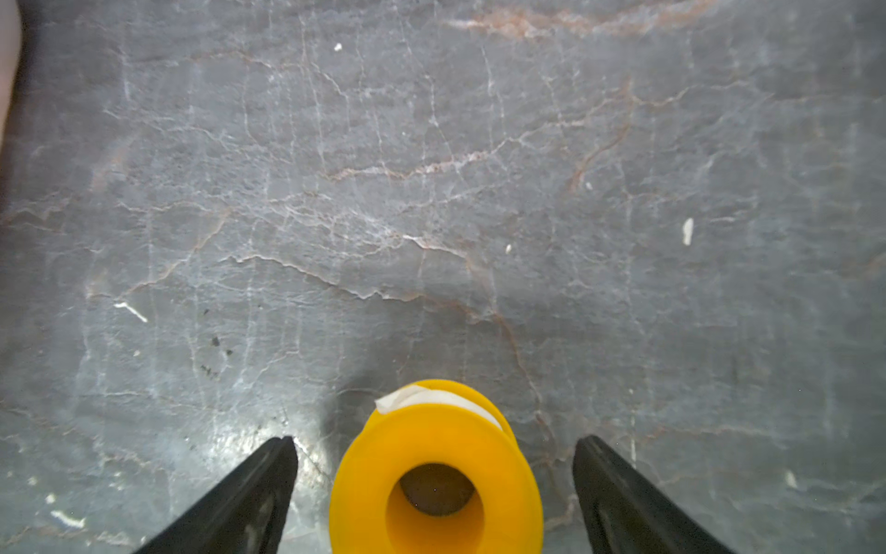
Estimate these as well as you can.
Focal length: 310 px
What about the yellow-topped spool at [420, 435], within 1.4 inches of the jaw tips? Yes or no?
Yes.

